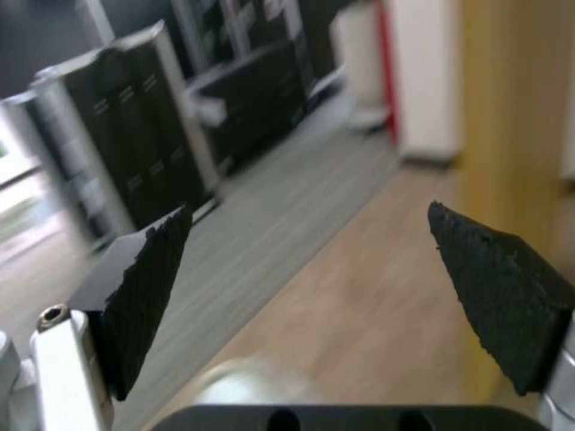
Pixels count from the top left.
The surface at x=476, y=187 sits 37.6 centimetres from the camera.
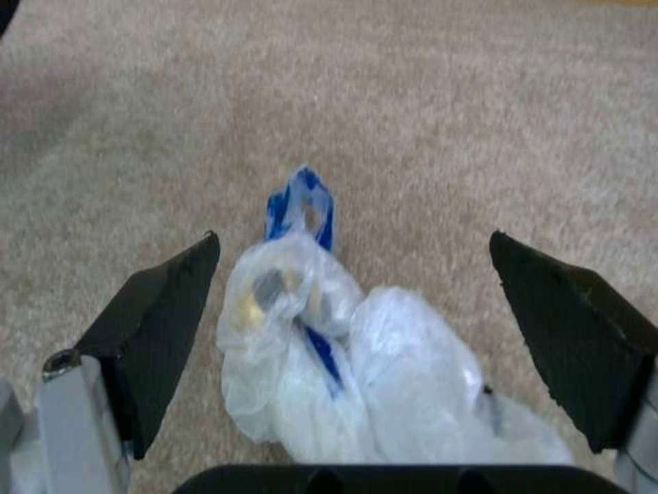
The surface at x=485, y=190 sits 22.0 centimetres from the camera.
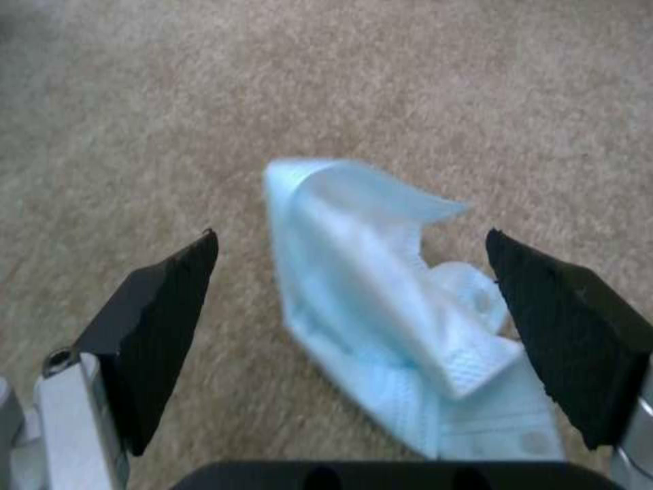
The surface at x=125, y=444 sits 7.2 centimetres from the camera.
